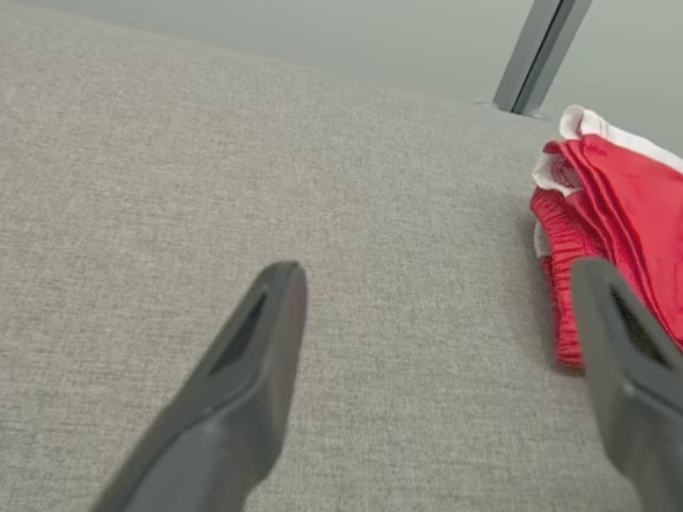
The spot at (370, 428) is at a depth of 0.239 meters.
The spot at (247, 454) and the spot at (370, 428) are 0.160 meters apart.
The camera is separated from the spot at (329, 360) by 0.255 meters.
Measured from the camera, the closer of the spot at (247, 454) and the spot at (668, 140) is the spot at (247, 454).
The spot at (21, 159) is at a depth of 0.304 meters.
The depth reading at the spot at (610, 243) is 0.271 meters.
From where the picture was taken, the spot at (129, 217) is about 0.289 meters away.
